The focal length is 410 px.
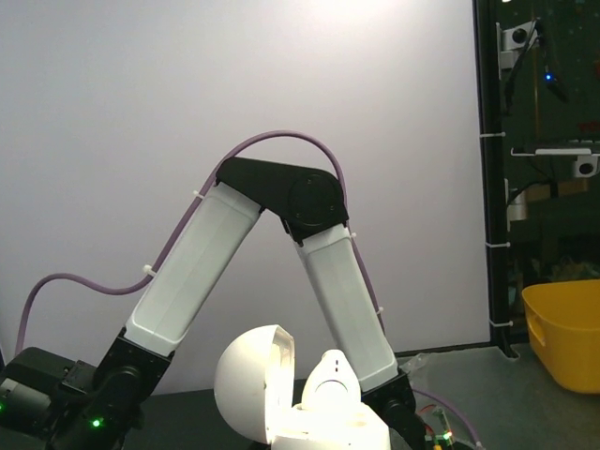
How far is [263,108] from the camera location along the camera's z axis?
30.04 inches

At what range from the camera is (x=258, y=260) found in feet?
2.64

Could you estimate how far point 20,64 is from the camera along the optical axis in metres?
0.78

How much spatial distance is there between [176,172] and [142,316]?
17.35 inches

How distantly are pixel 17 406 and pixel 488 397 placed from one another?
616mm

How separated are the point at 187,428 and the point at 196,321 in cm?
20.8

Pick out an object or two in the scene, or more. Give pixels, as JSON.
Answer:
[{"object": "lid", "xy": [253, 384]}]

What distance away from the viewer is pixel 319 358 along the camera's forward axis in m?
0.82

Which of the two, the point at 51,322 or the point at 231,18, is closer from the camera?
the point at 231,18

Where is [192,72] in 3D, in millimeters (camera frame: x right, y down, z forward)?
(-194, -278, 761)

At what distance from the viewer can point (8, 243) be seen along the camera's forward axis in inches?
32.69

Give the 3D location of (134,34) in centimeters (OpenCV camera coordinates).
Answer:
(-29.6, -34.3, 75.6)

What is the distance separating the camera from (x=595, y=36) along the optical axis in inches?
45.66

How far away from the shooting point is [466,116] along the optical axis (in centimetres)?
73.6

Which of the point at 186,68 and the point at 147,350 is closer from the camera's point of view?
the point at 147,350

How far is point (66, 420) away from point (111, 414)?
0.05 m

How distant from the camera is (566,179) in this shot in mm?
742

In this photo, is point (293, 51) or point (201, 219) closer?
point (201, 219)
